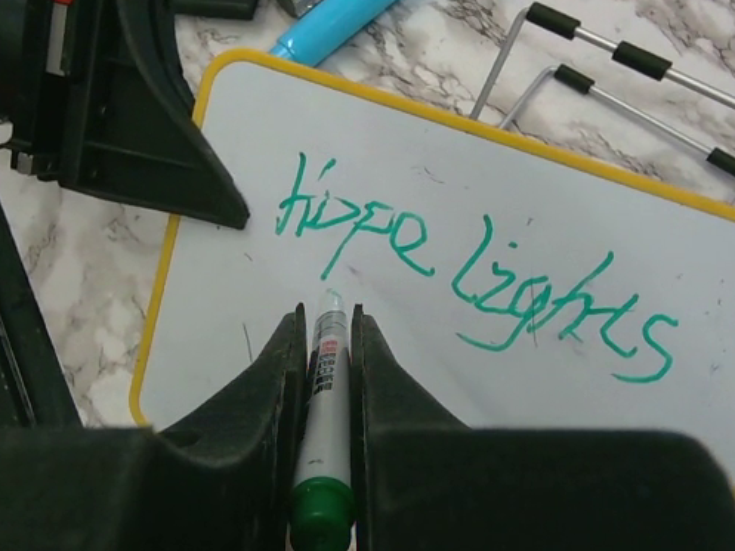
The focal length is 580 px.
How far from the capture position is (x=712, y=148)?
37.0 cm

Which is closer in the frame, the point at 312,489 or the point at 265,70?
the point at 312,489

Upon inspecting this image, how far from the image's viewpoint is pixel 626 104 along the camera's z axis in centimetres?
38.7

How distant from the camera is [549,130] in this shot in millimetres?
395

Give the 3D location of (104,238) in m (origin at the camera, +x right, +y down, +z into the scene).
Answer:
(-0.185, -0.026, 0.402)

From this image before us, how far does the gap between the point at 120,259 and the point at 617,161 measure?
342mm

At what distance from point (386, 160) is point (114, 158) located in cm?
12.8

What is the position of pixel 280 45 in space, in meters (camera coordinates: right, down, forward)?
(-0.062, -0.165, 0.407)

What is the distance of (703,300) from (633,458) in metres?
0.26

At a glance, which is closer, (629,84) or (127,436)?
(127,436)

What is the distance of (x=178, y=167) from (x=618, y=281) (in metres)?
0.21

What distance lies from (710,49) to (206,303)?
1.254 feet

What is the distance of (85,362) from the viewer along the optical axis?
374 millimetres

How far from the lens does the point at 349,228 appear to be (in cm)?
26.9

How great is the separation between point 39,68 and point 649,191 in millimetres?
269

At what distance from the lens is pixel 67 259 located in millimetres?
400

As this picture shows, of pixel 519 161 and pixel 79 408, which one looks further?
pixel 79 408

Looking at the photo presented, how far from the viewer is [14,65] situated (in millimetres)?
251

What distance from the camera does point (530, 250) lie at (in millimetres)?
262

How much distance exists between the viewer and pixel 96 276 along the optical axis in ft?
1.29

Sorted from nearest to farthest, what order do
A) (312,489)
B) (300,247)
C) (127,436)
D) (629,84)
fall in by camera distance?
(127,436) < (312,489) < (300,247) < (629,84)

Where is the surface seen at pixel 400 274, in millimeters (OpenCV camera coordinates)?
(15, -1, 271)

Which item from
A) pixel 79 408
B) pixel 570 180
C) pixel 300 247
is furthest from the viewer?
pixel 79 408
